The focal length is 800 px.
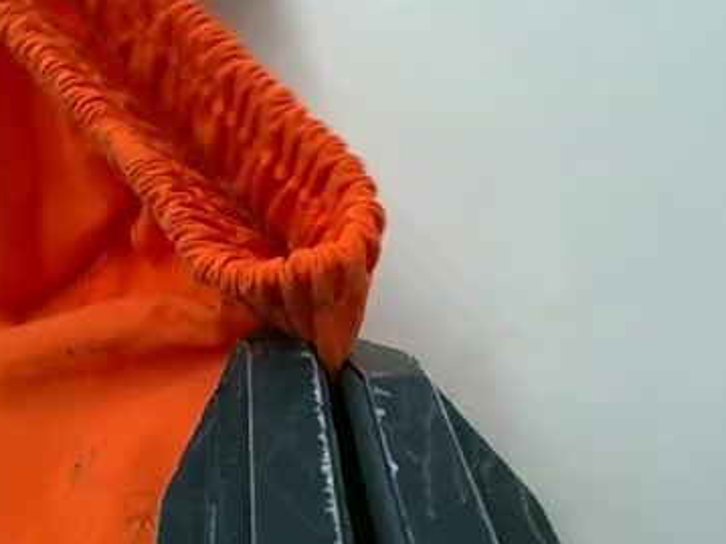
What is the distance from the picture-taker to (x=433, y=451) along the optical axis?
0.067 metres

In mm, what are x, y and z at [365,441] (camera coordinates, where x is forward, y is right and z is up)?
(68, 0, -14)

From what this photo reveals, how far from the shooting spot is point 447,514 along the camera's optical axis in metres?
0.062

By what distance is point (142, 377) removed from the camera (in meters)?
0.120

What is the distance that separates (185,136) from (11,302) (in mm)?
69

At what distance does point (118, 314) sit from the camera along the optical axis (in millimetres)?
123

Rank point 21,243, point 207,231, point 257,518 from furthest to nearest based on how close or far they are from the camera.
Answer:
point 21,243 > point 207,231 > point 257,518

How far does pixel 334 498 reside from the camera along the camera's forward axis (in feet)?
0.200

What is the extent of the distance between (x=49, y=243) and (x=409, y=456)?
0.110 metres

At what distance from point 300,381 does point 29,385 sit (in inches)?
3.08

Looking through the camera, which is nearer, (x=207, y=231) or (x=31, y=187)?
(x=207, y=231)

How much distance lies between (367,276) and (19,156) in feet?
0.343

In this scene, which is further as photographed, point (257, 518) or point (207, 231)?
point (207, 231)

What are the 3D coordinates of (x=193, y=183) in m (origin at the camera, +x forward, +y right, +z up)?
(0.100, -0.022, 0.011)

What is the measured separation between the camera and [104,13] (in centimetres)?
12.3

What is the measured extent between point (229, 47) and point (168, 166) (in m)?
0.019

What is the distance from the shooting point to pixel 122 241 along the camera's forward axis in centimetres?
15.1

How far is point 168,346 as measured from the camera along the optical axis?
0.386 ft

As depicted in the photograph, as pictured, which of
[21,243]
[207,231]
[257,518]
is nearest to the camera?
[257,518]

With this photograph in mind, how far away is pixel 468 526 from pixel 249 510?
17 millimetres

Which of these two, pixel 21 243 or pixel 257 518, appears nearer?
pixel 257 518

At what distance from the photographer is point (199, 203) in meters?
0.097

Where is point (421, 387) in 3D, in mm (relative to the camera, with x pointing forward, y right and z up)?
(74, 5, -11)
